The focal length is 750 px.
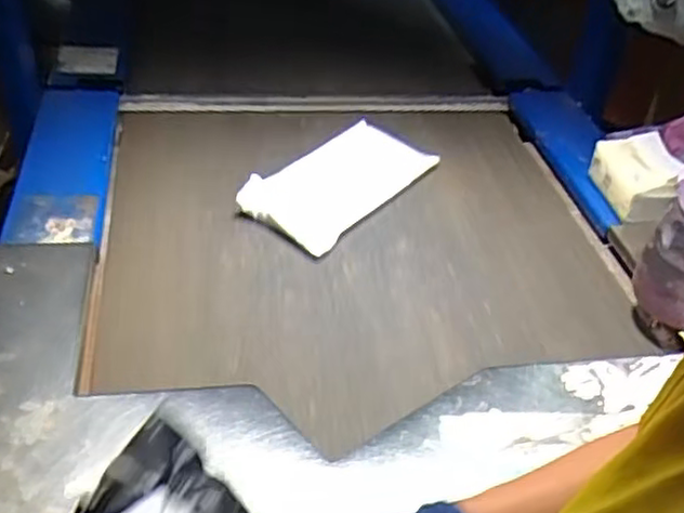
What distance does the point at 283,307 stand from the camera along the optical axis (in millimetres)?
845

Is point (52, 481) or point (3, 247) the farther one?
point (3, 247)

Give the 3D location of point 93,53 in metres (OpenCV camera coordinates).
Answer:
(-0.394, -0.321, 1.215)

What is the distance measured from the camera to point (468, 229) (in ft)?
3.257

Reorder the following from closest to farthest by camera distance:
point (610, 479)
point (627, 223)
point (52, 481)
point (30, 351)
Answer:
1. point (610, 479)
2. point (52, 481)
3. point (30, 351)
4. point (627, 223)

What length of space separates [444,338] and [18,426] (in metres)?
0.428

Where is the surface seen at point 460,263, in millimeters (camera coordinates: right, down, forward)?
(149, 9, 937)

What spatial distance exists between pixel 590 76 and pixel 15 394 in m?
1.072

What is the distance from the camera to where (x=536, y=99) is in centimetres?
133.4

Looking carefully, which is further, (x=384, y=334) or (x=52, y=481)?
(x=384, y=334)

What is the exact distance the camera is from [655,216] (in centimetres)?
97.3

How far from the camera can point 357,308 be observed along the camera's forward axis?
2.754ft

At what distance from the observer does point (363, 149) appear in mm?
1074

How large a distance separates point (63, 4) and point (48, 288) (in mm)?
1784

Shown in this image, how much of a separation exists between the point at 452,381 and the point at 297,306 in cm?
19.4

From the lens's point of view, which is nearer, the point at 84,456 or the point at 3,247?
the point at 84,456

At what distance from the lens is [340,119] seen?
1.203 metres

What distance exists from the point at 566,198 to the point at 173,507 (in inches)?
31.48

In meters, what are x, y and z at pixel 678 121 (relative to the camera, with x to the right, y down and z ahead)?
(0.822, -0.328, 1.829)

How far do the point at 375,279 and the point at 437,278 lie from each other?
0.078m

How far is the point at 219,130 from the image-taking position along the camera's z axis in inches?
48.63

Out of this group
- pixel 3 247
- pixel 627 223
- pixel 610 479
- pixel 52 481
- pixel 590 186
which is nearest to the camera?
pixel 610 479

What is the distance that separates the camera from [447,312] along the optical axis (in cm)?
85.0
